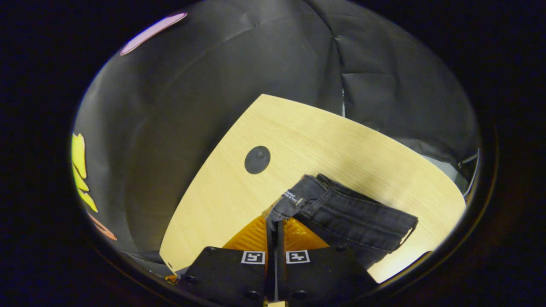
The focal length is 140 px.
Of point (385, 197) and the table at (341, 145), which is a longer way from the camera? the table at (341, 145)
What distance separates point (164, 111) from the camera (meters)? 0.208 m
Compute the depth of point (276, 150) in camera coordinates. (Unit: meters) 0.234 m
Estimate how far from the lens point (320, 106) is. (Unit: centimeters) 48.3 cm
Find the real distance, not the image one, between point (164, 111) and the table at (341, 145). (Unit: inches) 13.5 in
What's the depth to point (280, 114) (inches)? 10.5 in
